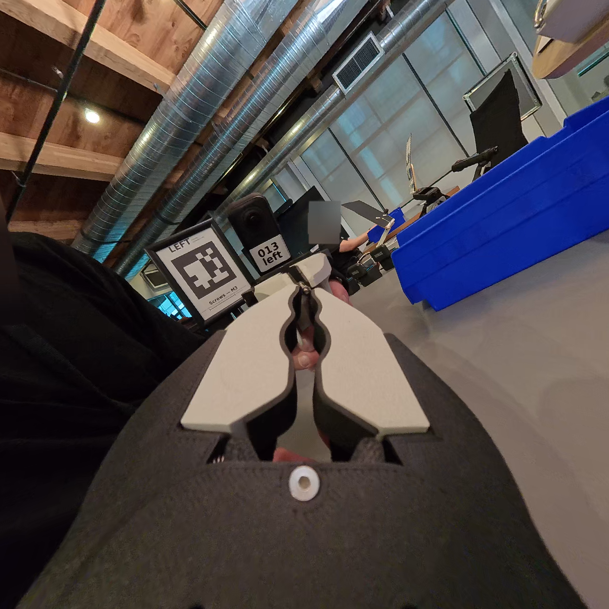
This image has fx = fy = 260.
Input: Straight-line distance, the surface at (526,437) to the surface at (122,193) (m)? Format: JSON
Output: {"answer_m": 3.93}
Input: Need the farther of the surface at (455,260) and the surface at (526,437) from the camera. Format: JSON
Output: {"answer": "surface at (455,260)"}
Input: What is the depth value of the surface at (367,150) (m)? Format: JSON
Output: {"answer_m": 4.75}
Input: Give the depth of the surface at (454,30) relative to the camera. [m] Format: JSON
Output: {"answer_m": 3.92}
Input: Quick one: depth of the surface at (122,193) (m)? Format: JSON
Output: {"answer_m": 3.03}
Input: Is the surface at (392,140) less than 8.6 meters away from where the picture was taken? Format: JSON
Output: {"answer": true}
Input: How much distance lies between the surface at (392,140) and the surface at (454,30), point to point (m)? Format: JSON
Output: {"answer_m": 1.59}
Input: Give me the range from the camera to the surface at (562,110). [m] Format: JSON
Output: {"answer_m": 3.62}
